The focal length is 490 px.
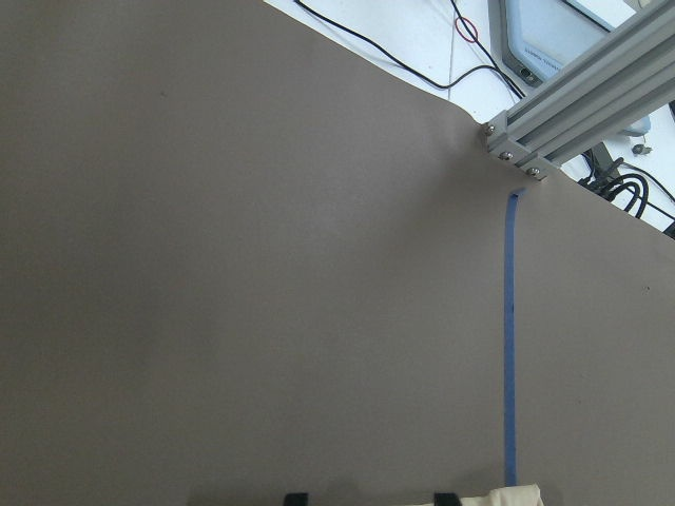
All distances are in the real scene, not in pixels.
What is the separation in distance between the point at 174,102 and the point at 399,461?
0.815ft

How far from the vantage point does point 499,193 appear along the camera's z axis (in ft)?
1.351

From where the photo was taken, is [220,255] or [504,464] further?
[504,464]

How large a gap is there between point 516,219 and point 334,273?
0.189 metres

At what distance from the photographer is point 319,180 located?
0.325 m

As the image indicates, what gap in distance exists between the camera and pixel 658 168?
791 mm

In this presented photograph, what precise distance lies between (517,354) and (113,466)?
0.271m

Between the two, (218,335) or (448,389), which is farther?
(448,389)

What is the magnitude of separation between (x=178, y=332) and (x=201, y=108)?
0.140 meters

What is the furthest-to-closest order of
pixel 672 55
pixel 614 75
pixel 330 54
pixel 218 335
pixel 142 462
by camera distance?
pixel 330 54
pixel 614 75
pixel 672 55
pixel 218 335
pixel 142 462

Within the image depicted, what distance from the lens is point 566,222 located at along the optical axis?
44.6cm

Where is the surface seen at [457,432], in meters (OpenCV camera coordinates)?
(0.075, 0.111, 0.308)

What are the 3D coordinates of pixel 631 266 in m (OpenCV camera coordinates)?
(0.283, 0.010, 0.472)

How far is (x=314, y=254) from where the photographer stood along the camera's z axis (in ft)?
0.996

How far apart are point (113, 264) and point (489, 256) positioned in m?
0.267

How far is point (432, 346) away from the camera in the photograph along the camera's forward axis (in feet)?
1.060

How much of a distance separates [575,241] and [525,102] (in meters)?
0.137

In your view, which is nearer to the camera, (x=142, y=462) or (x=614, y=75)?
(x=142, y=462)

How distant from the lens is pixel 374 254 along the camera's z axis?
0.326m

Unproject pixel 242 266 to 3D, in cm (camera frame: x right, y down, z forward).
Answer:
(-5.4, 0.6, 27.7)

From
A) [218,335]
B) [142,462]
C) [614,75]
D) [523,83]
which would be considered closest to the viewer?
[142,462]

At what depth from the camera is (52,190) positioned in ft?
0.796

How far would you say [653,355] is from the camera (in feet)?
1.442
